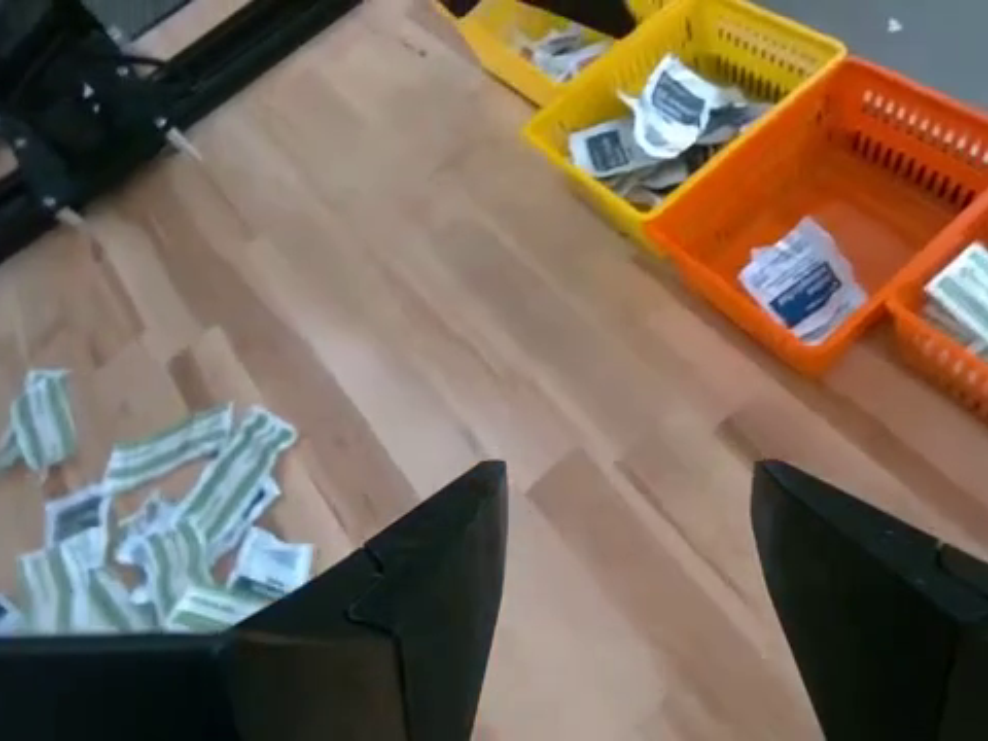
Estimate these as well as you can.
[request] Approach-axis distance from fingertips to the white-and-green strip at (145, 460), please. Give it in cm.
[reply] 27.4 cm
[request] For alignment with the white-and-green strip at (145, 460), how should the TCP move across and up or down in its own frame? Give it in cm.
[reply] left by 28.2 cm, down by 14.3 cm
